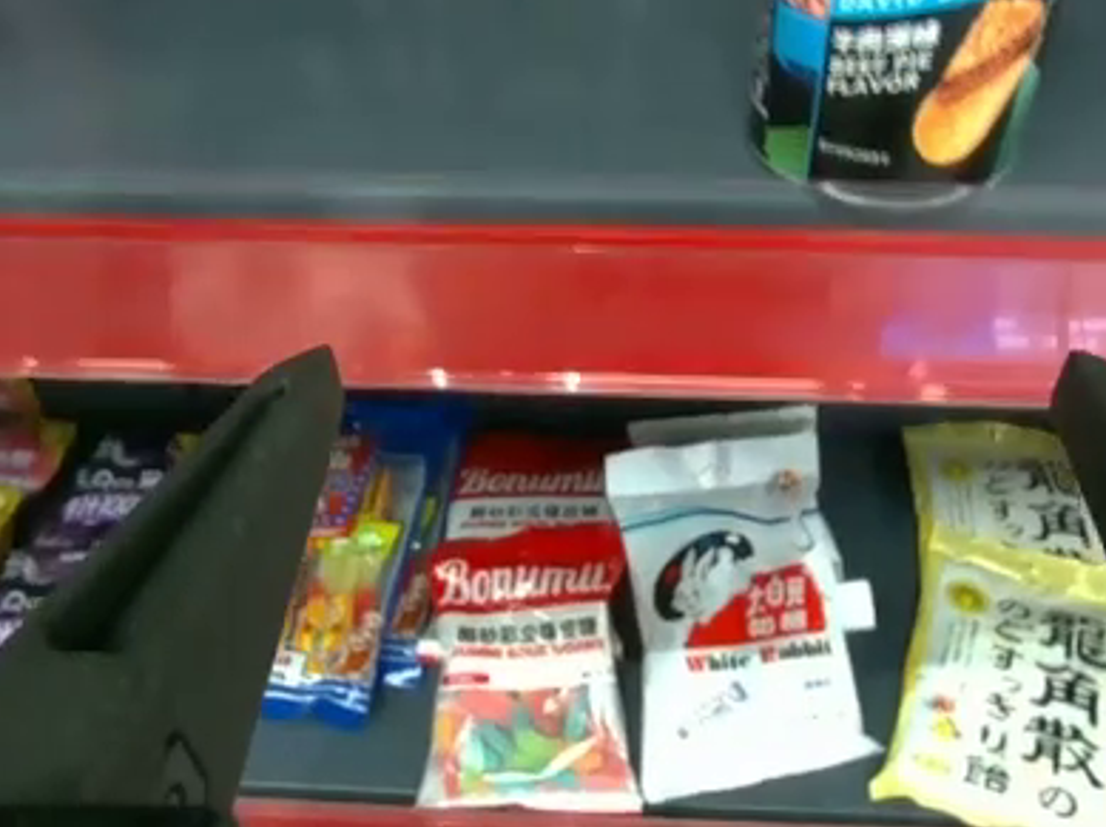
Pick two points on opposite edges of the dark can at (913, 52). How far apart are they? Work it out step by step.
Real span ≈ 7.5 cm
Edge pixels: (760, 52), (1039, 52)
Apparent span = 1039 - 760 = 279 px
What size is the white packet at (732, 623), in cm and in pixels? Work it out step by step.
Real span ≈ 21.2 cm
Edge pixels: (700, 443), (761, 779)
Apparent span = √((761 - 700)² + (779 - 443)²) = 341 px
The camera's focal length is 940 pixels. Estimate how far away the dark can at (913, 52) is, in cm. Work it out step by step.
Depth = focal length × real span / apparent span = 940 × 7.5 / 279 = 25.3 cm
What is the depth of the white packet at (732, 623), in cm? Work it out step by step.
Depth = focal length × real span / apparent span = 940 × 21.2 / 341 = 58.4 cm
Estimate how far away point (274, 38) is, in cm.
32.7
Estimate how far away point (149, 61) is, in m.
0.320
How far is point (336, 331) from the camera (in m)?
0.296
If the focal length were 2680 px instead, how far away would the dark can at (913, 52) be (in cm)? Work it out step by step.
Depth = focal length × real span / apparent span = 2680 × 7.5 / 279 = 72.0 cm
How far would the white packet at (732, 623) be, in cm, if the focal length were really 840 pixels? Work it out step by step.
Depth = focal length × real span / apparent span = 840 × 21.2 / 341 = 52.2 cm
